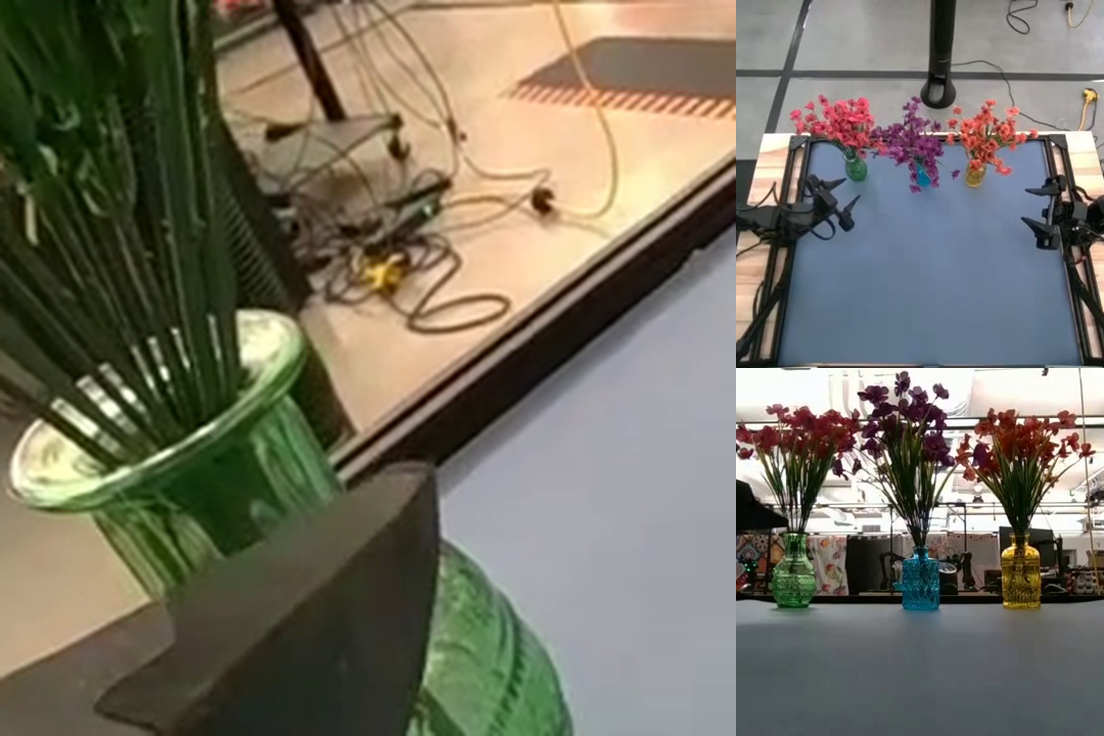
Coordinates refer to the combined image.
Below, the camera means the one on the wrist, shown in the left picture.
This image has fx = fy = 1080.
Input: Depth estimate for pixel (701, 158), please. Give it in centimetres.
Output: The depth is 259.5 centimetres.
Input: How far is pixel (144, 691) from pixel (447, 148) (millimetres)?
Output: ~3463 millimetres
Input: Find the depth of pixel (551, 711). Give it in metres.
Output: Somewhere near 0.220 metres.
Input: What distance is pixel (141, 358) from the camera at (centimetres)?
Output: 17.6 centimetres or so.
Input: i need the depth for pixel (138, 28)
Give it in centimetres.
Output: It's 15.0 centimetres away.
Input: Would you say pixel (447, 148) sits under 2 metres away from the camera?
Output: Nope.
